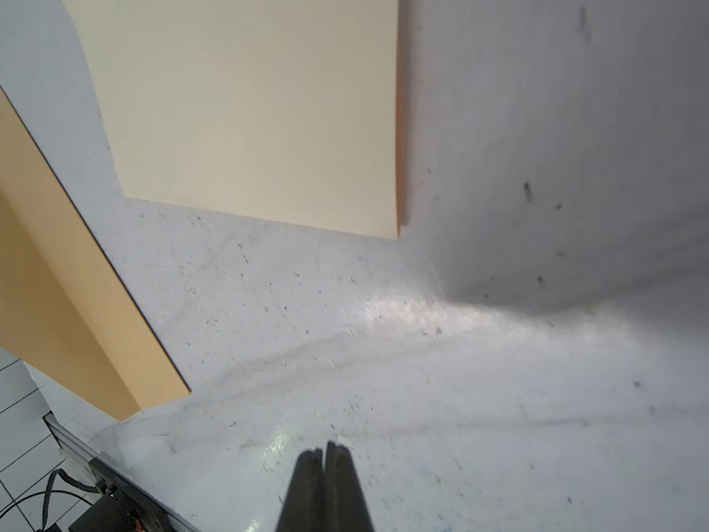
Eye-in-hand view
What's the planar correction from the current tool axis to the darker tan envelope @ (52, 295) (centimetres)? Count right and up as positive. (-23.6, -7.8)
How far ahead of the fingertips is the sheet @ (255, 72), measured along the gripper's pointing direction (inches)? 2.8
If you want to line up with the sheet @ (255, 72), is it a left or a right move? left
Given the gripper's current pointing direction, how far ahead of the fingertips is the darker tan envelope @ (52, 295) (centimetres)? 20.3
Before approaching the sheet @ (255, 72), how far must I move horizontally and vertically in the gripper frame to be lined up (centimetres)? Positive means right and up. (-2.5, 8.5)
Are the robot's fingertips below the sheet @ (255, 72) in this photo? yes
